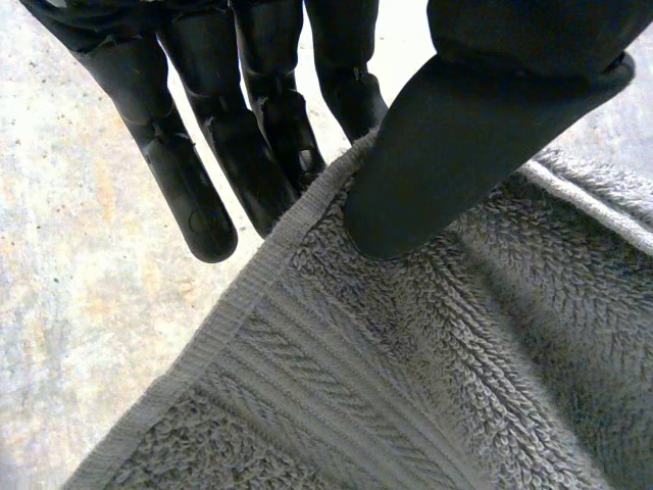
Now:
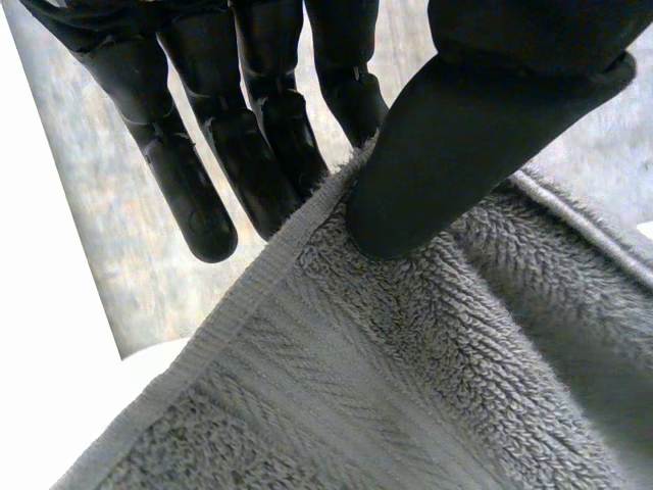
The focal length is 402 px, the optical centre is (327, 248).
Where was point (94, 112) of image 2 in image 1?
[32, 338]
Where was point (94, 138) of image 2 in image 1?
[28, 364]
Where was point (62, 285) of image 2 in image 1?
out of view
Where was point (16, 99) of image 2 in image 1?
out of view
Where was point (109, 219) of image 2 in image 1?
[30, 450]
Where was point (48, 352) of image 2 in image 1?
out of view
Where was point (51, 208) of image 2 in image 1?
out of view
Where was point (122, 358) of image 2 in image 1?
out of view
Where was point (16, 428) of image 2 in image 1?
out of view
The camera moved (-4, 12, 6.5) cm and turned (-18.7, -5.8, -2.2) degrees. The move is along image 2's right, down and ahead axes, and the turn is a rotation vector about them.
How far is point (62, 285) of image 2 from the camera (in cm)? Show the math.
Match in image 1: out of view, so can't triangulate
Depth ≈ 55.6 cm
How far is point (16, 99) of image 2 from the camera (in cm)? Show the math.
Match in image 1: out of view, so can't triangulate
Depth ≈ 56.2 cm
